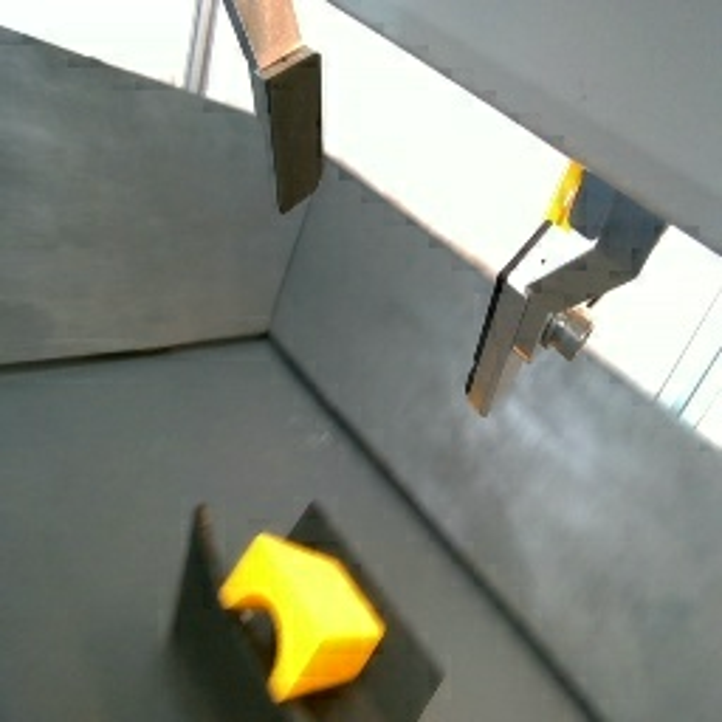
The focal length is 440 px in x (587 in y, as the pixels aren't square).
What is the depth value of point [176, 100]?
Answer: 46.0 centimeters
Tell me how far into the scene point [184, 29] sits, measured from the camera.
Answer: 88.8 centimeters
What distance separates point [100, 255] from point [607, 469]?
Answer: 46.8 centimeters
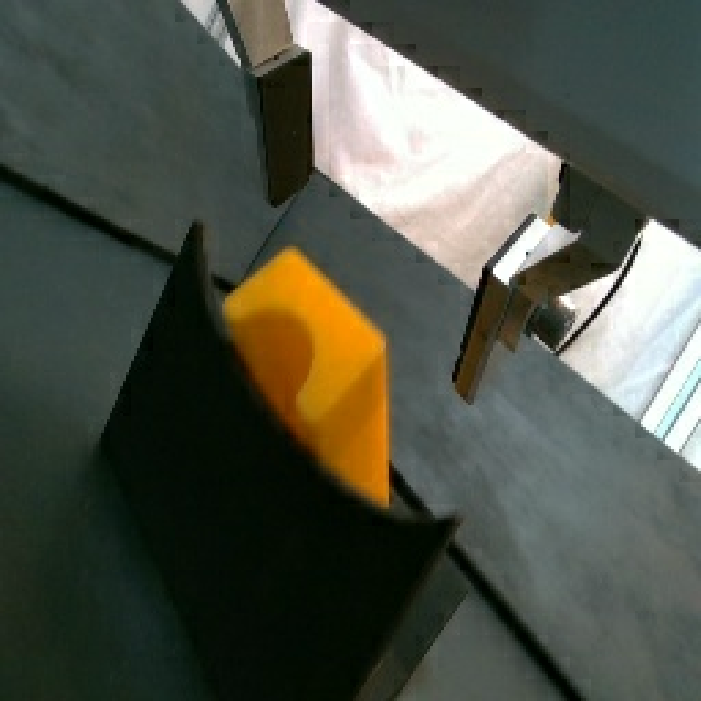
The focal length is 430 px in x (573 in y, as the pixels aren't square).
What is the depth value of point [371, 538]?
Answer: 10.5 centimeters
Tell me how far into the scene point [499, 549] sits, measured from the camera.
Answer: 30.9 centimeters
What distance separates point [491, 412] from point [198, 398]?
Answer: 29.6 centimeters
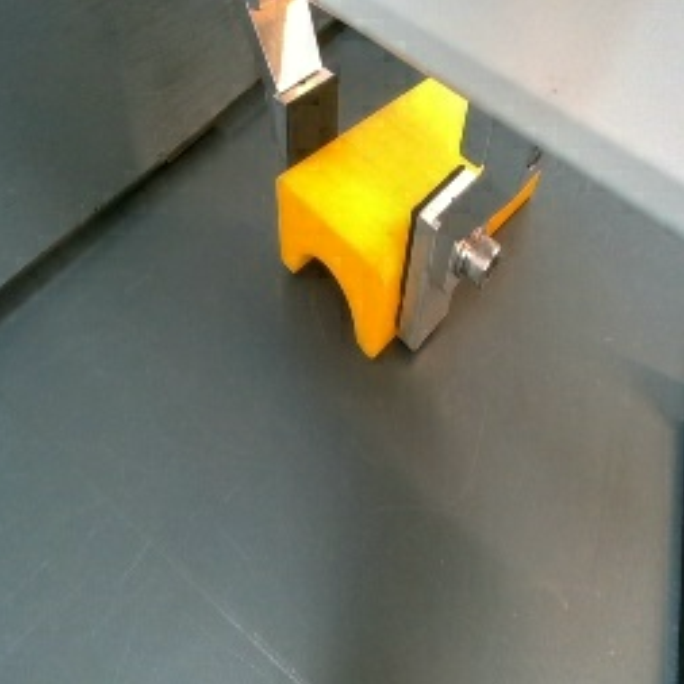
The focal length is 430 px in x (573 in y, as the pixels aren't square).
What is the depth value of point [68, 50]?
Answer: 16.2 centimeters
Tell me how far into the scene point [20, 317] sits, measured from the camera.
Answer: 14.6 centimeters
What distance separates point [560, 644] from point [68, 50]?
Answer: 21.8 centimeters
